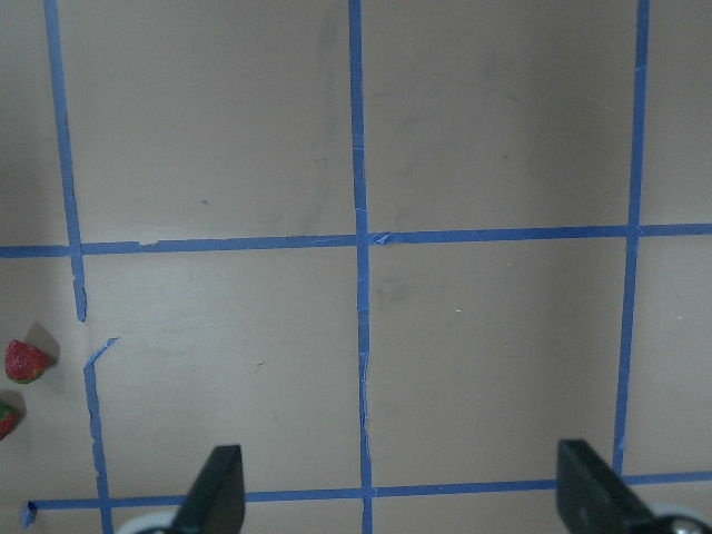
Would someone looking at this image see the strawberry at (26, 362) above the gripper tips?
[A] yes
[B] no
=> A
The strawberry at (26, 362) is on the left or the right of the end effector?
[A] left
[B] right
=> A
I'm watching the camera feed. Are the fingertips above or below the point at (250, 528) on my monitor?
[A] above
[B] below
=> A
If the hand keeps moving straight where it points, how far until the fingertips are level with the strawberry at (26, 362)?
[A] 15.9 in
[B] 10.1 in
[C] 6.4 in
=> B
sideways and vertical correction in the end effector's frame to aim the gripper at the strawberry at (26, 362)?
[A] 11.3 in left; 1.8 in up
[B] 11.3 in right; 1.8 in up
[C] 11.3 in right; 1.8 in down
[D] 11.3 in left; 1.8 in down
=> D
